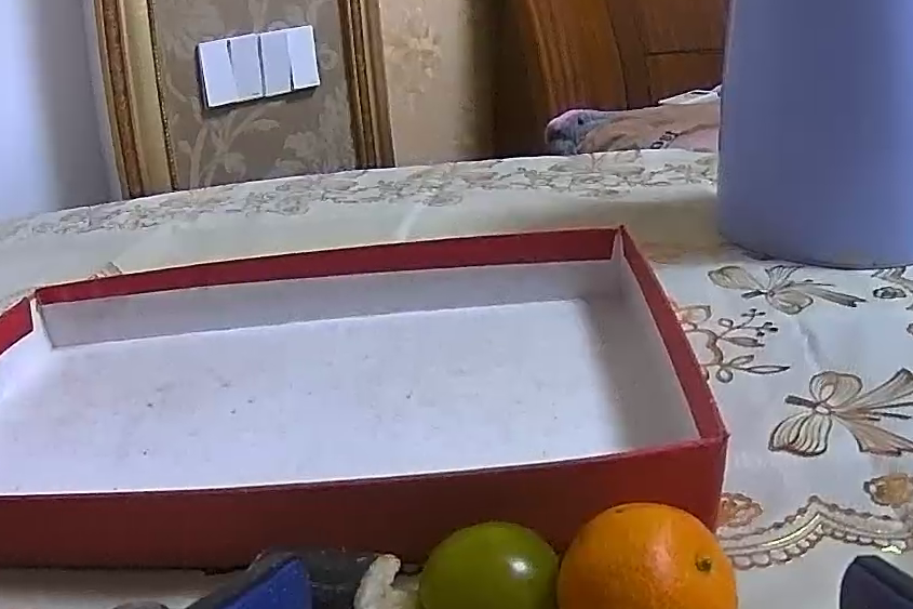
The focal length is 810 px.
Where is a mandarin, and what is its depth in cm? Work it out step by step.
Pixel: (648, 579)
Edge pixels: (558, 595), (736, 595)
Apparent size = 736 - 558 = 178 px
Actual size ~ 3.9 cm
Depth = focal length * actual size / apparent size = 810 * 3.9 / 178 = 17.7 cm
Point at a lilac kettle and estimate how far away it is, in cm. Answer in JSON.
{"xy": [846, 130], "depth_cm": 40.3}
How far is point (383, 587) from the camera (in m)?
0.176
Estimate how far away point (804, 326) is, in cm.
35.2
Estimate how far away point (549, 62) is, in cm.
122.7
